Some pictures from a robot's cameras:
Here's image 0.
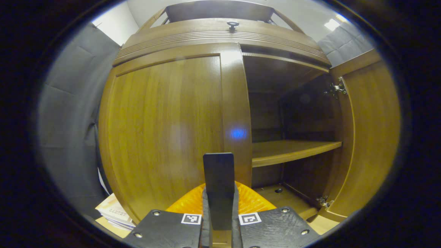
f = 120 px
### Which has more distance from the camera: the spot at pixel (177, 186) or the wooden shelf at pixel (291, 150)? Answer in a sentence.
In terms of distance to the camera, between the wooden shelf at pixel (291, 150) and the spot at pixel (177, 186) the larger belongs to the wooden shelf at pixel (291, 150).

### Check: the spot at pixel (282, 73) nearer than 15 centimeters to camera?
No

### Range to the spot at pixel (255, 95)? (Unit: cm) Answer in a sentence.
The image puts the spot at pixel (255, 95) at a depth of 58.9 centimeters.

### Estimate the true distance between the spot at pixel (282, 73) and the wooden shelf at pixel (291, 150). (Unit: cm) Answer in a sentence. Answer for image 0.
Taking depth into account, the spot at pixel (282, 73) and the wooden shelf at pixel (291, 150) are 25.8 centimeters apart.

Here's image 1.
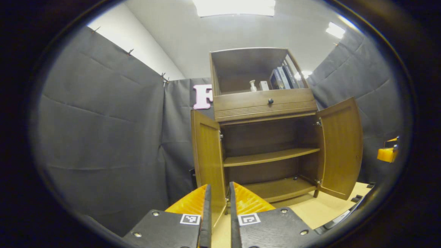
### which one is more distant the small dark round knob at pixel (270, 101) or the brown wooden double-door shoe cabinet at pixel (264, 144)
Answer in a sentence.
Of the two, the small dark round knob at pixel (270, 101) and the brown wooden double-door shoe cabinet at pixel (264, 144), the farther is the brown wooden double-door shoe cabinet.

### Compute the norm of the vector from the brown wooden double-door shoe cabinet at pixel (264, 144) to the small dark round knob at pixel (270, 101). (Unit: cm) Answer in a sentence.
As the crow flies, the brown wooden double-door shoe cabinet at pixel (264, 144) to the small dark round knob at pixel (270, 101) is 45.2 centimeters.

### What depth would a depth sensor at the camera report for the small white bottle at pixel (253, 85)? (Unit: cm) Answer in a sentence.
Along the camera's viewing axis, the small white bottle at pixel (253, 85) is 102.2 centimeters out.

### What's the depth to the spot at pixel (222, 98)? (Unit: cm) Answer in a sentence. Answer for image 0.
Looking through the camera, the spot at pixel (222, 98) is about 19.3 centimeters away.

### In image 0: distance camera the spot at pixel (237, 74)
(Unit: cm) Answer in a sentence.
The estimated depth of the spot at pixel (237, 74) from the camera is 19.6 centimeters.

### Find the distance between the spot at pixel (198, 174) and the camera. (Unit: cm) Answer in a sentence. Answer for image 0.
From where the picture was taken, the spot at pixel (198, 174) is about 18.1 centimeters away.

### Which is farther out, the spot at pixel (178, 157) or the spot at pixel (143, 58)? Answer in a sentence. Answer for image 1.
Between the spot at pixel (178, 157) and the spot at pixel (143, 58), the object deeper in the scene is the spot at pixel (143, 58).

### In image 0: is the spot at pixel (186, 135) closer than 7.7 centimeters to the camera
No

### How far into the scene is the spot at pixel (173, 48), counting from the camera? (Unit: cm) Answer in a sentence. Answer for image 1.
Along the camera's viewing axis, the spot at pixel (173, 48) is 229.3 centimeters out.

